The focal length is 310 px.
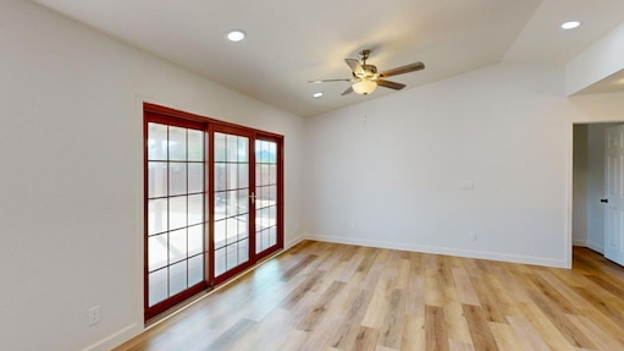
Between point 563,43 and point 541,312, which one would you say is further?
point 563,43

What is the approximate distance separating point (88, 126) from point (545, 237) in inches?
230

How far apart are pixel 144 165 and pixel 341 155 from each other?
395 centimetres

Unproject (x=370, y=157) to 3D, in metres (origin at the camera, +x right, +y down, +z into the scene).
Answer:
(1.08, -0.33, 5.87)

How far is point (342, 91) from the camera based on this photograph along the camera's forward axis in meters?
4.87

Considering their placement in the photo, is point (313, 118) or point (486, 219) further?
point (313, 118)

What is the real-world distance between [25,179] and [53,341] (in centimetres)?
111

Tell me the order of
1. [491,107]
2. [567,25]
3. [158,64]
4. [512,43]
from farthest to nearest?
[491,107] > [512,43] > [567,25] > [158,64]

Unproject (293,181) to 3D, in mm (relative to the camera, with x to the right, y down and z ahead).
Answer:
(-372, 131, 5964)

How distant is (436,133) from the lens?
540 cm

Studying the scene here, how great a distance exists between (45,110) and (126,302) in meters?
1.59

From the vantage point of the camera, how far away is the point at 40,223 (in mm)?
1912

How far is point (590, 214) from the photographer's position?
5.71 metres

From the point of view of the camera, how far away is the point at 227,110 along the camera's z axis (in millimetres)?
3929

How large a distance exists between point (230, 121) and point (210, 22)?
1668 millimetres

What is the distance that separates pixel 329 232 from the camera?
20.4 feet

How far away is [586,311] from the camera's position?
3.17 metres

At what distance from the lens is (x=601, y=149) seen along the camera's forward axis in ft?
18.0

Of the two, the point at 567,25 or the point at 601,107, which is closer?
the point at 567,25

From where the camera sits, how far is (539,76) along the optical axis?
15.8 ft

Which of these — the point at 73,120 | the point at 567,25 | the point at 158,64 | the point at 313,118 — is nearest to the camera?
the point at 73,120

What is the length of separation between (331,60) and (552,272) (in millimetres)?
4190

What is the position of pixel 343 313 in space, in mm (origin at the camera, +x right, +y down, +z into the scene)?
(308, 1379, 3022)
